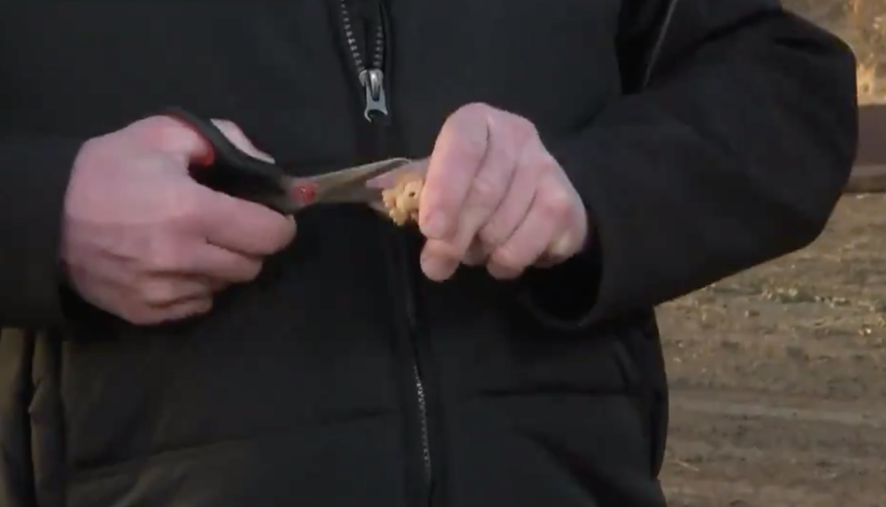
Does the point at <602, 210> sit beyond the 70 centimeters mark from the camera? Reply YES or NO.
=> YES
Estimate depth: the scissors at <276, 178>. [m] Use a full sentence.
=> The scissors at <276, 178> appears at a camera distance of 1.000 meters.
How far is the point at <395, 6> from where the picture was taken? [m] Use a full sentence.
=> The z-distance from the camera to the point at <395, 6> is 1.073 meters.
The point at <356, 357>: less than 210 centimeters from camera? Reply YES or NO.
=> YES
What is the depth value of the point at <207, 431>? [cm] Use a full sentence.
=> The range from the camera to the point at <207, 431> is 103.3 centimeters.
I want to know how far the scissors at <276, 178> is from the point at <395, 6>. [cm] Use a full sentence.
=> The scissors at <276, 178> and the point at <395, 6> are 13.9 centimeters apart.
